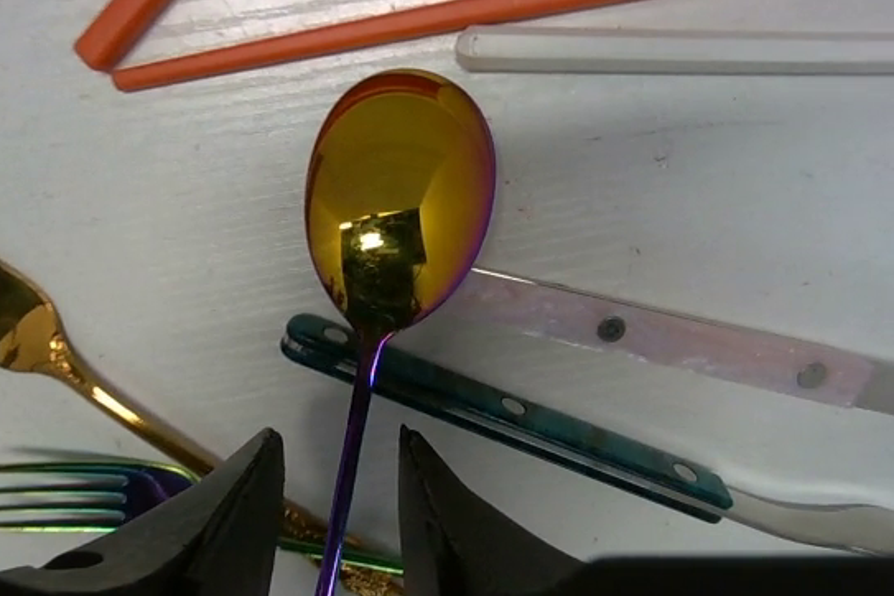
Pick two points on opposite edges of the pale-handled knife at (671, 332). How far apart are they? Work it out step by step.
Physical size: about 1.2 cm
Opposite edges: (665, 363), (676, 315)
Size in the image = sqrt((676 - 665)^2 + (363 - 315)^2) = 49 px
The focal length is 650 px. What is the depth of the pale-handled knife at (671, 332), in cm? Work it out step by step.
Distance from the camera = focal length * physical size / size in the image = 650 * 1.2 / 49 = 15.9 cm
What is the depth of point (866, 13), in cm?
12.7
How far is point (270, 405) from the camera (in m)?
0.169
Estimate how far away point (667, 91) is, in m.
0.135
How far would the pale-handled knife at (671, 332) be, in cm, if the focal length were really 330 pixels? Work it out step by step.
Distance from the camera = focal length * physical size / size in the image = 330 * 1.2 / 49 = 8.1 cm
